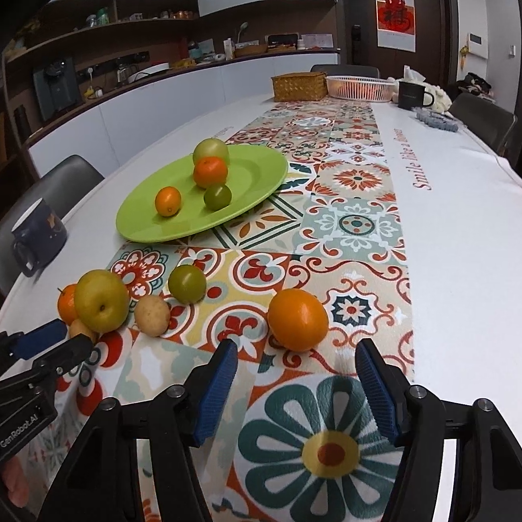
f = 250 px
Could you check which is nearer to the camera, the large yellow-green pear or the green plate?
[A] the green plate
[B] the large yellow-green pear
B

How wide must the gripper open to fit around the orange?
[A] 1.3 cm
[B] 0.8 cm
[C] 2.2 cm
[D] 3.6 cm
D

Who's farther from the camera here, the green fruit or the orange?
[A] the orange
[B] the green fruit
B

